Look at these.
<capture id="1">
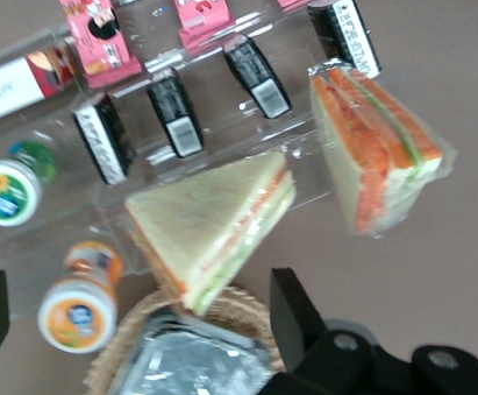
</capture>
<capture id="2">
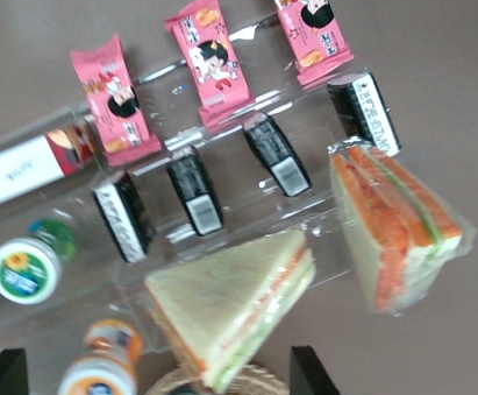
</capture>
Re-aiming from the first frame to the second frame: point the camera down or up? Up
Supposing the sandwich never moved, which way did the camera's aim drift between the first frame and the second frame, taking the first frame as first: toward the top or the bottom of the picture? The top
